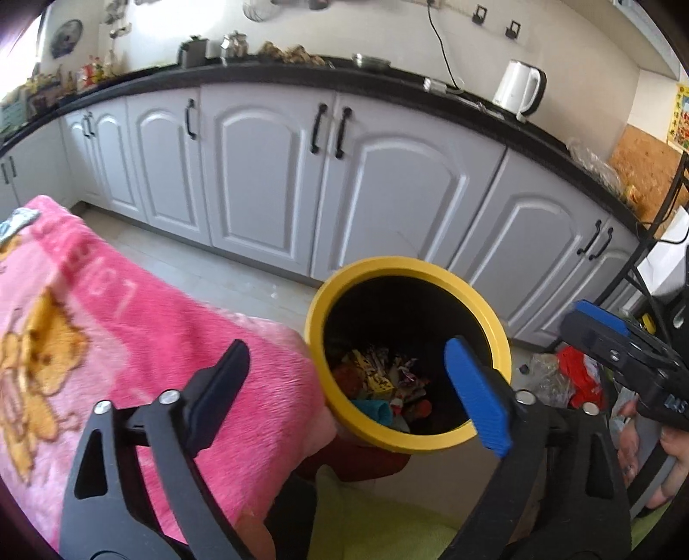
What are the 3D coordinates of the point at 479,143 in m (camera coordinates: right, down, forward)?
(0.297, -0.287, 0.476)

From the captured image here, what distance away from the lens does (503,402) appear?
6.7 centimetres

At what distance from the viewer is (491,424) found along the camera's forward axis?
0.216 feet

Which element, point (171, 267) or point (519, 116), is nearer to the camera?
point (519, 116)

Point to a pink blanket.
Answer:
[129,302]

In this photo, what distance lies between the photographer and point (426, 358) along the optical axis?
462mm

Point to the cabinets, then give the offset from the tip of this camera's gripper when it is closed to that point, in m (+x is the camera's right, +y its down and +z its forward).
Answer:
[388,181], offset (0.105, -0.257, 0.474)

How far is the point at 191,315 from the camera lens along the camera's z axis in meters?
0.21

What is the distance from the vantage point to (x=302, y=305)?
3.094ft

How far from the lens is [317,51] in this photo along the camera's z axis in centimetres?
81.3

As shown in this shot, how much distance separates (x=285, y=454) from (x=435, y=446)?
0.15 metres

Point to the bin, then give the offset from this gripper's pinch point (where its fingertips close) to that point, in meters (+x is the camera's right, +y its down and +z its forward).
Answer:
(317, 328), offset (-0.030, 0.026, 0.163)

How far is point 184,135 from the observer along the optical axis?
0.62m

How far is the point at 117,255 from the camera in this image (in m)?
0.24

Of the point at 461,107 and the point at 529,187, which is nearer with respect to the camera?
the point at 461,107

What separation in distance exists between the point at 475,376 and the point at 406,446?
0.577 feet

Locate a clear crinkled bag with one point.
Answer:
(547, 379)

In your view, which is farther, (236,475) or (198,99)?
(198,99)

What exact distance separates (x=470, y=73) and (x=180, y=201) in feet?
4.00

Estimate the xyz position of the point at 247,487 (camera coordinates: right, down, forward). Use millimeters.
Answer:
(-65, 143, 125)

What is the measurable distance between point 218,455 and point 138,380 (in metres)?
0.09
